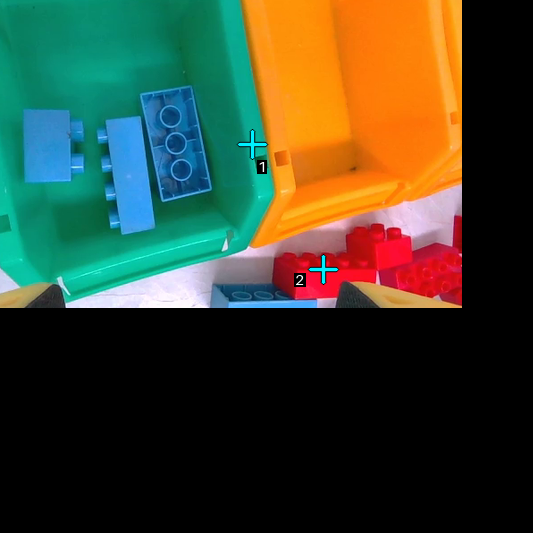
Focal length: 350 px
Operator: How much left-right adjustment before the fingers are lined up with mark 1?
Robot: Right by 1.0 inches
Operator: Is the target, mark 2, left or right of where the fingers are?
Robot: Right
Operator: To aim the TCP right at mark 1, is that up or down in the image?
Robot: Up
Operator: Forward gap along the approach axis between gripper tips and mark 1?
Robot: 3.3 inches
